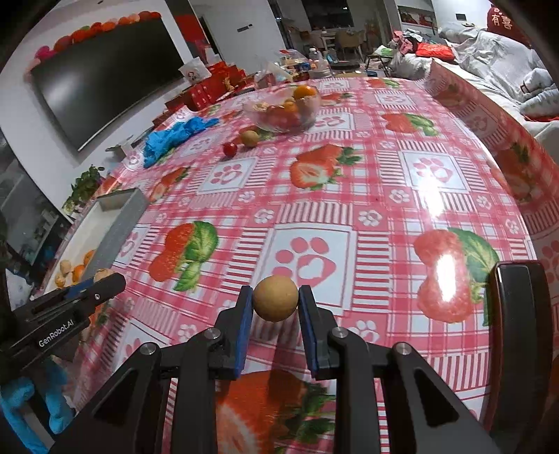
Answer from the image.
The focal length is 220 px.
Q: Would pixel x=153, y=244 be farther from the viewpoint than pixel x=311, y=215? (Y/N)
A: Y.
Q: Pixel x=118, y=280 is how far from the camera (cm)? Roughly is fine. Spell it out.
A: Sixteen centimetres.
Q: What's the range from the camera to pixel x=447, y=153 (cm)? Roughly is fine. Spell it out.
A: Eighteen centimetres.
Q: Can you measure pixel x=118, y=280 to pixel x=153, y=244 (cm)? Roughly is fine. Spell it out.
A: Nine centimetres.
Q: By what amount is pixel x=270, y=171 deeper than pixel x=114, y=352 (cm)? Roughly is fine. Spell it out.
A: Nine centimetres.
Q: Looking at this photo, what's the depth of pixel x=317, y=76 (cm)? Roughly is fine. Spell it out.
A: Fifty-four centimetres.
